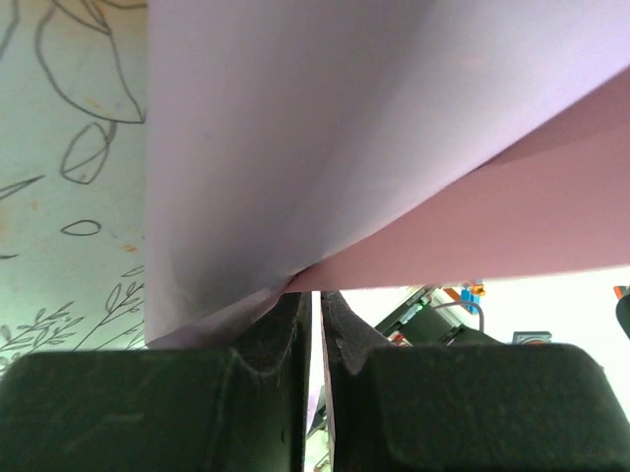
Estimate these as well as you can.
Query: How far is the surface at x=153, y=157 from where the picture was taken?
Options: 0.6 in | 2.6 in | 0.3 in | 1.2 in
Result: 2.6 in
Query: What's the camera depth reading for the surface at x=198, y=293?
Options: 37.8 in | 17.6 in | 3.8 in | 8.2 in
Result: 3.8 in
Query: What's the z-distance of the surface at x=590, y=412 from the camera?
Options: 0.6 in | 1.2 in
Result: 1.2 in
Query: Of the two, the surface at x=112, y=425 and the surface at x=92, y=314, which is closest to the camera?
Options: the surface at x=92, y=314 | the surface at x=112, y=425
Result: the surface at x=112, y=425
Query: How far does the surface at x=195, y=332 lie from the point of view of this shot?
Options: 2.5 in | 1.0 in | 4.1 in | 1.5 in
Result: 4.1 in
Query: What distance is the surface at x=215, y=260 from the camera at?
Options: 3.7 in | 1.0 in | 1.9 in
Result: 3.7 in
